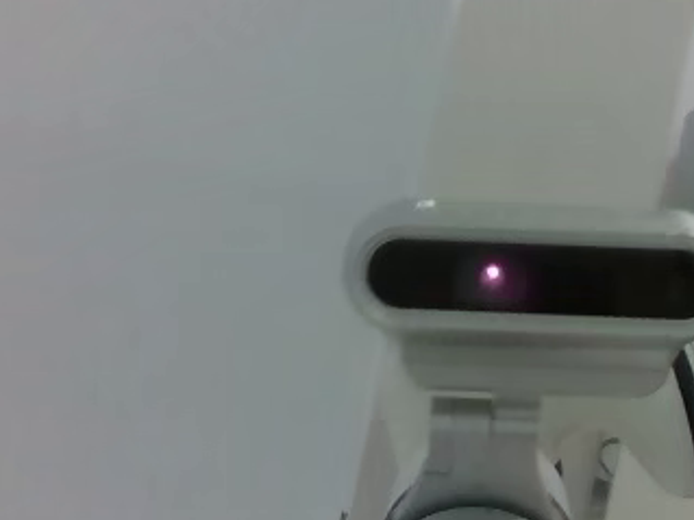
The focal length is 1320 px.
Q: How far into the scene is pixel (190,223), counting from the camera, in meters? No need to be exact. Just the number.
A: 0.74
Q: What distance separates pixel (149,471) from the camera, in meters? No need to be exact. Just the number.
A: 0.74
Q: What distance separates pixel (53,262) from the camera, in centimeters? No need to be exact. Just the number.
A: 74
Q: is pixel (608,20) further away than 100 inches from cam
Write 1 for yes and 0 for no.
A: 0
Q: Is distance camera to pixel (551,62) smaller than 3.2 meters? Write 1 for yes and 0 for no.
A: 1
